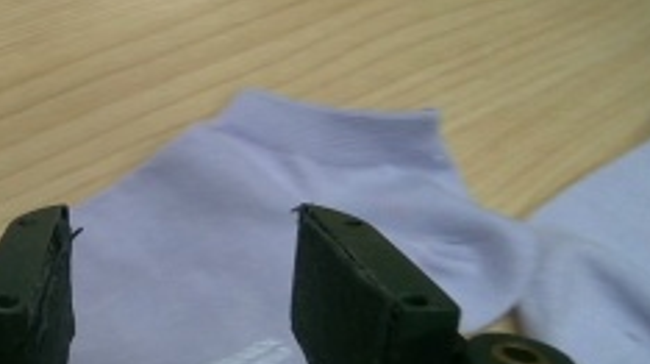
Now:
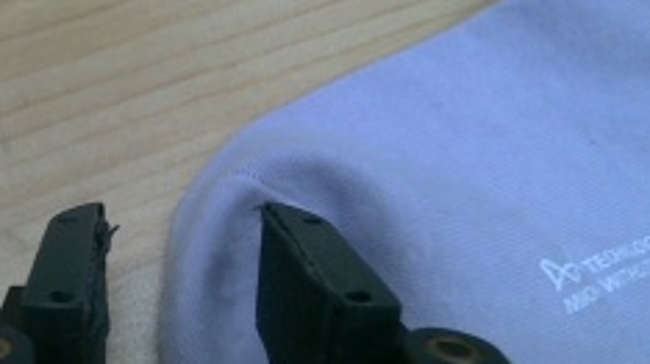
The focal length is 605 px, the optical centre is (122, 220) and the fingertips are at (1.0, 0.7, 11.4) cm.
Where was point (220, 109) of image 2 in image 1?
out of view
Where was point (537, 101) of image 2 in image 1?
[170, 243]
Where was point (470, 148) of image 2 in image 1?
[115, 287]
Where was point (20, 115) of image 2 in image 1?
out of view
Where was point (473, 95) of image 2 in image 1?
[121, 242]
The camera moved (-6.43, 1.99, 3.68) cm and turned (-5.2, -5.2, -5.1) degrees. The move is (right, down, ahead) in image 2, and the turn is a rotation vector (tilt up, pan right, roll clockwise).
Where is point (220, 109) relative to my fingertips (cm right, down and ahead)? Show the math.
In image 1: out of view, so can't triangulate
Depth by eye ≈ 13.7 cm
Right of the camera = (x - centre x) * depth / focal length = (220 - 122) * 13.7 / 605 = 2.2 cm
Down from the camera = (y - centre y) * depth / focal length = (109 - 220) * 13.7 / 605 = -2.5 cm
Offset = (right, down, depth) - fingertips = (2.2, -2.5, 13.7) - (1.0, 0.7, 11.4) = (1.2, -3.2, 2.3) cm
Between the fingers? no
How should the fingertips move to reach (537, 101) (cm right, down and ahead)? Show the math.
In image 1: (170, 243)
Lens distortion: small
Without the rotation = (170, 243) rotated by (5.2, 5.2, 5.1) degrees = (226, 195)
Disparity in x = 226 - 537 = -311 px
Pixels from centre = 226 - 122 = 104 px
Depth = (focal length * move right - pixels from centre * move ahead) / disparity = (605 * (-6.43) - 104 * 3.68) / (-311) = (-3890.15 - 382.72) / (-311) = -4272.87 / (-311) = 13.7 cm
Right of the camera = (x - centre x) * depth / focal length = (537 - 122) * 13.7 / 605 = 9.4 cm
Down from the camera = (y - centre y) * depth / focal length = (101 - 220) * 13.7 / 605 = -2.7 cm
Offset = (right, down, depth) - fingertips = (9.4, -2.7, 13.7) - (1.0, 0.7, 11.4) = (8.4, -3.4, 2.3) cm
Between the fingers? no
